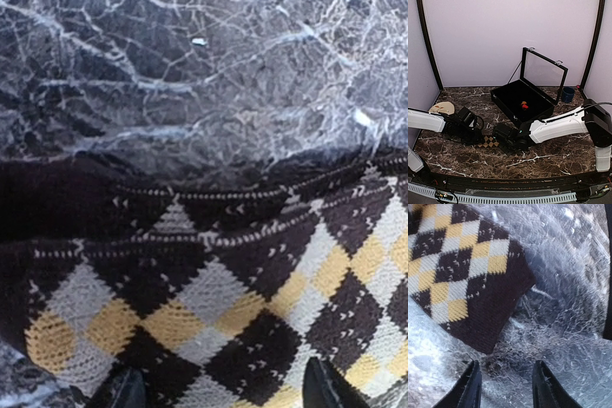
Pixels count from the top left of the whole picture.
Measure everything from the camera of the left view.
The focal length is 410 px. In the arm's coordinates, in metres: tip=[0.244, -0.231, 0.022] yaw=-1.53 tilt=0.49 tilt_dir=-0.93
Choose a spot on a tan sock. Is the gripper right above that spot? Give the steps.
Tan sock: at (248, 284)
Spot straight below the gripper: (218, 376)
Error right in the image ≈ 0.005 m
Error up in the image ≈ 0.028 m
Image right, in the arm's axes = (cos(yaw), sin(yaw)) = (cos(-1.53), sin(-1.53)) = (0.041, -0.999)
Image up, in the arm's axes = (-sin(yaw), cos(yaw)) = (0.999, 0.041)
Move = error right × image right + error up × image up = 0.005 × (0.041, -0.999) + 0.028 × (0.999, 0.041) = (0.028, -0.004) m
Goal = tip + move = (0.244, -0.231) + (0.028, -0.004) = (0.272, -0.235) m
Distance to move = √(0.028² + (-0.004)²) = 0.028 m
Lined up (within 0.02 m)? 0.028 ≥ 0.02, so no
